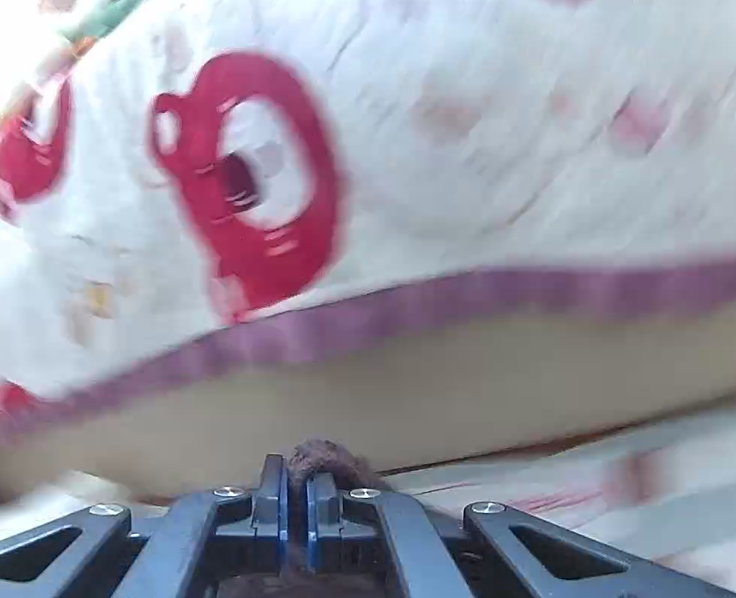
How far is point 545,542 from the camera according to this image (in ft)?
0.269

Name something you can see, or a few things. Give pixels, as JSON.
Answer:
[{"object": "brown sweater", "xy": [320, 459]}]

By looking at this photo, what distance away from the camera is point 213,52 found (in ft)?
1.432

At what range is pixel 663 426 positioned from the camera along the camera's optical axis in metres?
0.470

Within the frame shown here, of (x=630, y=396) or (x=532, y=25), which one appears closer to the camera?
(x=532, y=25)

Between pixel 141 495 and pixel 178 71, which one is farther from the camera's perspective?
pixel 141 495

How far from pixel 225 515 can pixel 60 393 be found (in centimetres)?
72.1

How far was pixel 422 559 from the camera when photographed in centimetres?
7.3

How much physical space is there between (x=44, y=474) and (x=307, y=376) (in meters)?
0.554

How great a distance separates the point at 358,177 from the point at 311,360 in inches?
7.40

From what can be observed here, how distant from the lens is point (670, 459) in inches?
17.03

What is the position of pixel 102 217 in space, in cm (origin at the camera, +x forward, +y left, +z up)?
(55.3, 28.2, 9.3)

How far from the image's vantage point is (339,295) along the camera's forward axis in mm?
491

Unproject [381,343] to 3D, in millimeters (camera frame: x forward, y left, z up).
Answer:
(530, -13, -41)

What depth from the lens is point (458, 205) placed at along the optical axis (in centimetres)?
43.5

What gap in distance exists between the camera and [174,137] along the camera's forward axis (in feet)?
1.598

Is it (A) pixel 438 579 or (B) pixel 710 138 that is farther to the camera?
(B) pixel 710 138

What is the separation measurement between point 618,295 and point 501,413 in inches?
6.57
